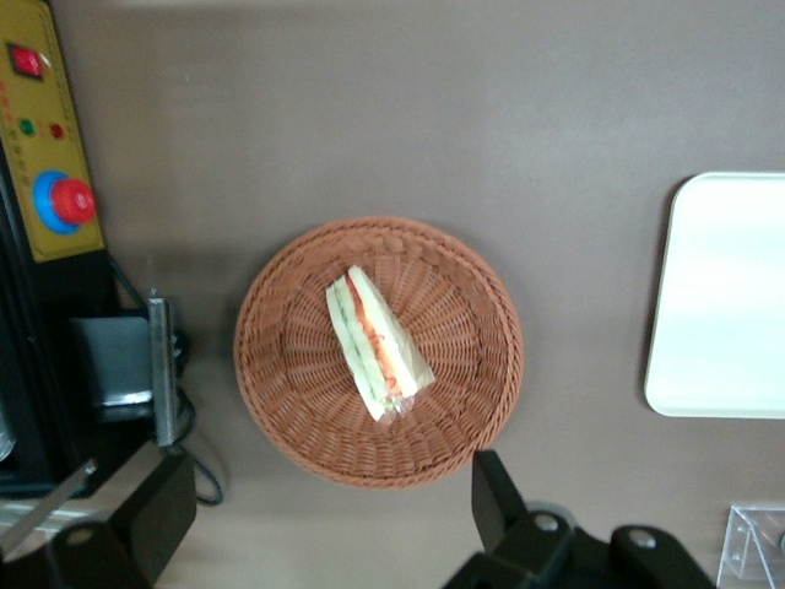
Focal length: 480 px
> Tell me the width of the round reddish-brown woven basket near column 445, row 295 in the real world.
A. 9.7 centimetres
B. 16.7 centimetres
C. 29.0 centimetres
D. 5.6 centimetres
C. 29.0 centimetres
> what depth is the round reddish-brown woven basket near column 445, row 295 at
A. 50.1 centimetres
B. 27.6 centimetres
A. 50.1 centimetres
